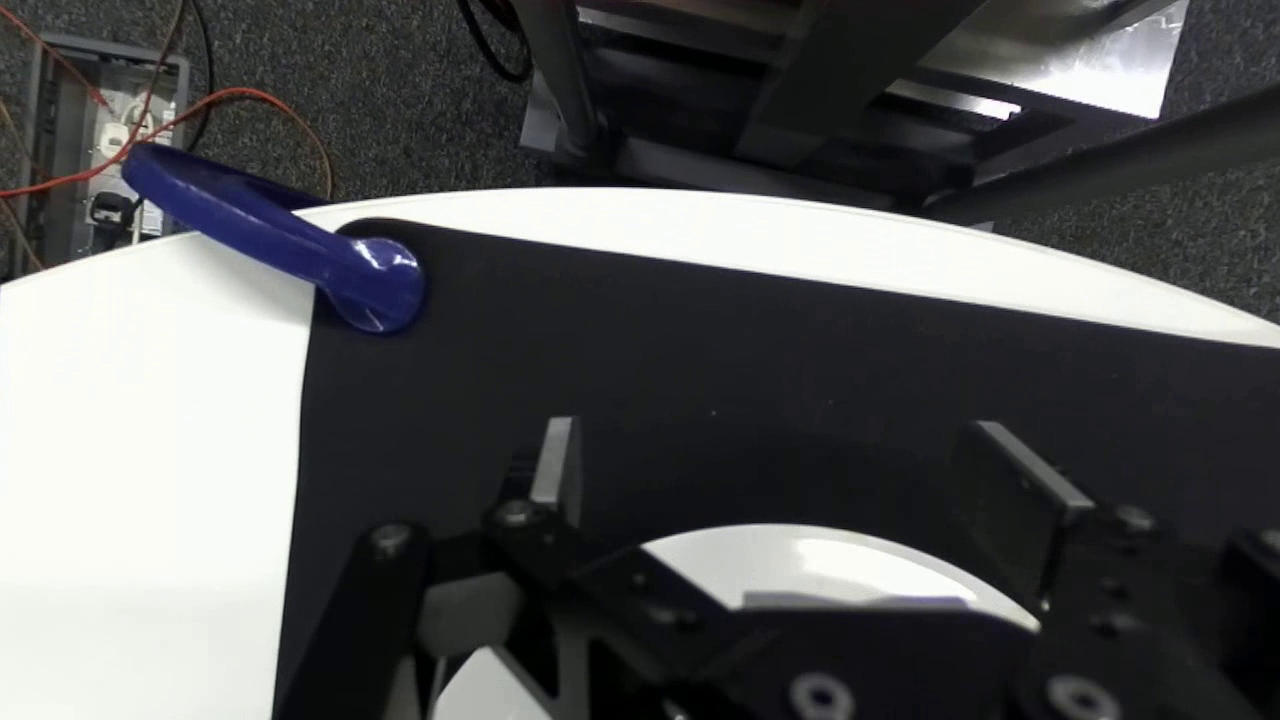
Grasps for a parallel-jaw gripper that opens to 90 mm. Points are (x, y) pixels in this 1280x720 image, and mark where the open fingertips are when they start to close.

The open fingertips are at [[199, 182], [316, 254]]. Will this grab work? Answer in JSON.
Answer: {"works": false, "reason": "too_narrow"}

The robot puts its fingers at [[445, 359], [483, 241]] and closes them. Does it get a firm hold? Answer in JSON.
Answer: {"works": false, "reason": "misses"}

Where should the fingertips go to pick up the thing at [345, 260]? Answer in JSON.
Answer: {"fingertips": [[261, 290], [301, 170]]}

